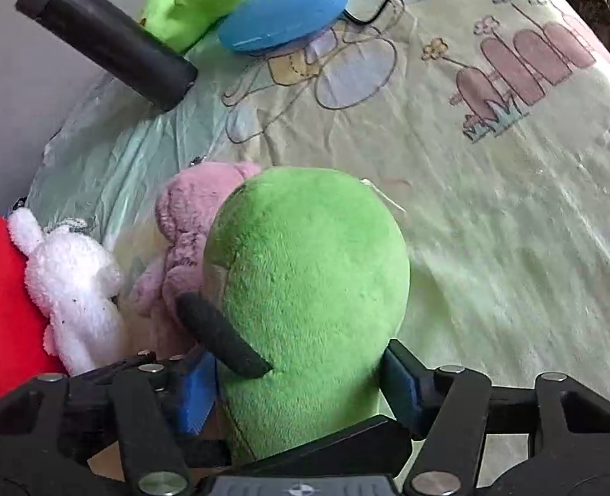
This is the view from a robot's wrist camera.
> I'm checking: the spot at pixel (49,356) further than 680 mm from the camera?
Nope
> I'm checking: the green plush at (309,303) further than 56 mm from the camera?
Yep
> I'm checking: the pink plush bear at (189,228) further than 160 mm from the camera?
Yep
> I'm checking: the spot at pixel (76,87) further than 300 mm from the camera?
Yep
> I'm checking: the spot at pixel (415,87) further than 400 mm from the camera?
Nope
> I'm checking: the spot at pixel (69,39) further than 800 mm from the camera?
Nope
